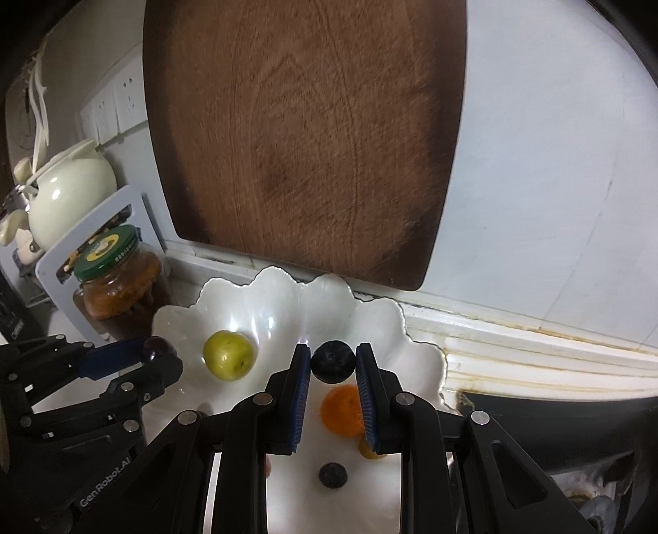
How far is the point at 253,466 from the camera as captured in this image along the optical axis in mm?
50

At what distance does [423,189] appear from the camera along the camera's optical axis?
13.8cm

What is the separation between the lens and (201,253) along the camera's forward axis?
0.313m

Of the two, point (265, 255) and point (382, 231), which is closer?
point (382, 231)

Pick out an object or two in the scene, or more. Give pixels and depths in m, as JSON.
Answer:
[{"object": "round dark blueberry", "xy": [333, 362], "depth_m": 0.115}]

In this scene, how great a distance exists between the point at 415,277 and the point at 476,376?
14.6 centimetres

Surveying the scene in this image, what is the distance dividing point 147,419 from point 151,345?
0.107 meters

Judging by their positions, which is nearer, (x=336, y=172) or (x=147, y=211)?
(x=336, y=172)

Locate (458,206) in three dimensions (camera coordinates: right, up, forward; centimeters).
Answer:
(9.4, 5.7, 16.7)

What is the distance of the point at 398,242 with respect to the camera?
0.550ft

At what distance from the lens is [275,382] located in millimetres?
91

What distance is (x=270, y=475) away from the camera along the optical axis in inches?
6.25

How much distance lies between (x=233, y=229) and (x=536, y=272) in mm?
278

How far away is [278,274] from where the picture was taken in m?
0.247

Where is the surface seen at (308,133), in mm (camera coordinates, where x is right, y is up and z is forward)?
(-15, 93, 139)

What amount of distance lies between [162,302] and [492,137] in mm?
319

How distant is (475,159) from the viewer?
0.139m

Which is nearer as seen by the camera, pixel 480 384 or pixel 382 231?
pixel 382 231
